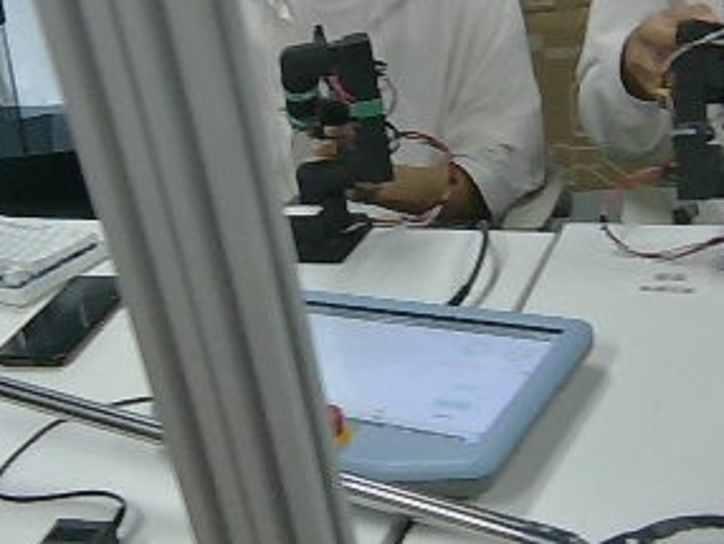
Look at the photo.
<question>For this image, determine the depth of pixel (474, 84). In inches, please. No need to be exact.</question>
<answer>59</answer>
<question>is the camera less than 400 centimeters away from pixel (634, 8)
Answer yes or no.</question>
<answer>Yes.</answer>
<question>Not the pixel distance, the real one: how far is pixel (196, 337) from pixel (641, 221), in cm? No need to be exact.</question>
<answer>83</answer>
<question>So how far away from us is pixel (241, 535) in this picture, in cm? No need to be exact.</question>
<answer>47</answer>
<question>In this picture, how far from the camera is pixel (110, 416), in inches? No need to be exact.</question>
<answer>34</answer>
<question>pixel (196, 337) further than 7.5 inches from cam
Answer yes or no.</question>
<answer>Yes.</answer>
